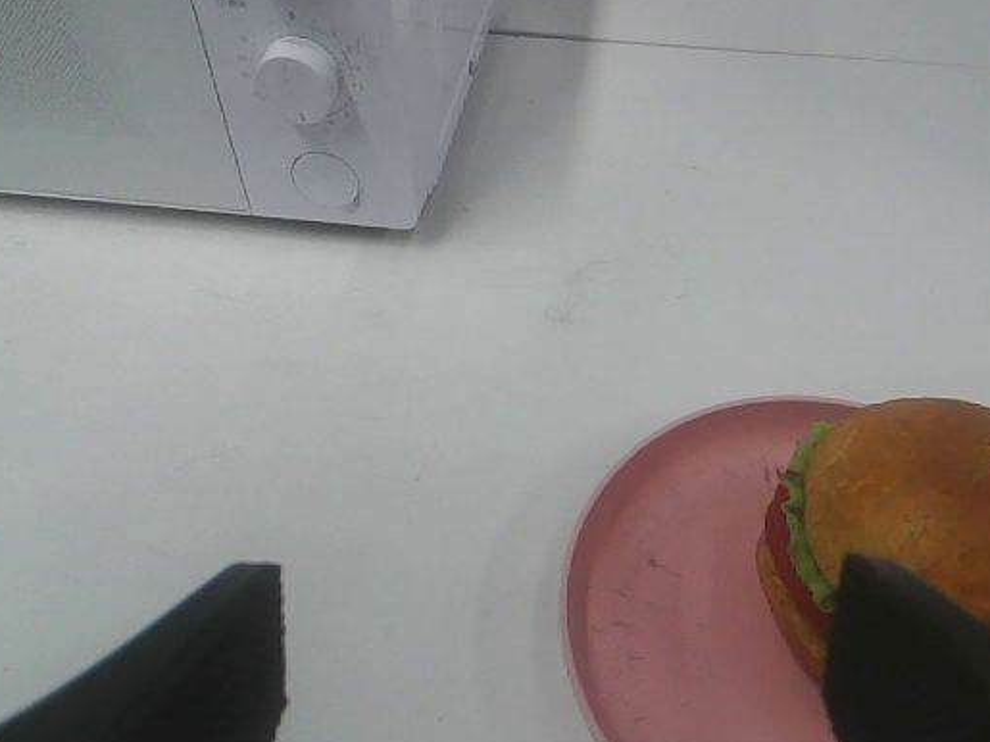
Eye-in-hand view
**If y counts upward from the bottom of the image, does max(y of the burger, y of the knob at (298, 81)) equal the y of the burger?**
No

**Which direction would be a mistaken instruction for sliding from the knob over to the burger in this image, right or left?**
Left

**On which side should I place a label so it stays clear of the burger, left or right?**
Left

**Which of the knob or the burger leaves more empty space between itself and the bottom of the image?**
The knob

